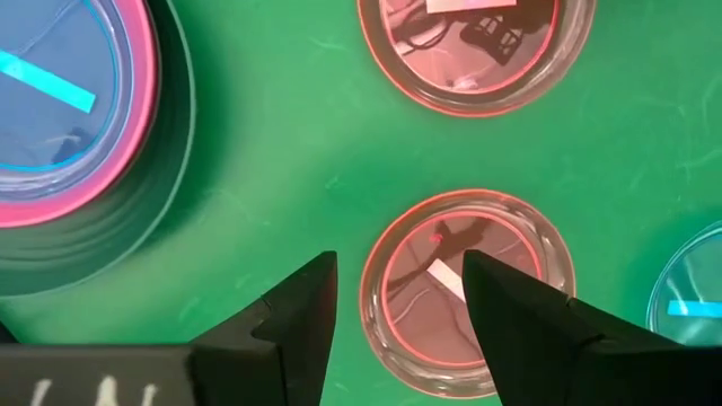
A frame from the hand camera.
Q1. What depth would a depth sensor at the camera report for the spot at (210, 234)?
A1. about 259 mm

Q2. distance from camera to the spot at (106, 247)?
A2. about 229 mm

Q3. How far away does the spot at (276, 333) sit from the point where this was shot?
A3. about 60 mm

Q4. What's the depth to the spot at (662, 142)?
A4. about 263 mm

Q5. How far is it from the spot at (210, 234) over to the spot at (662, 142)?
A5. about 333 mm

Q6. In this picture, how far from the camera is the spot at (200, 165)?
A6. about 252 mm

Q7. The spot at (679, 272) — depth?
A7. about 279 mm

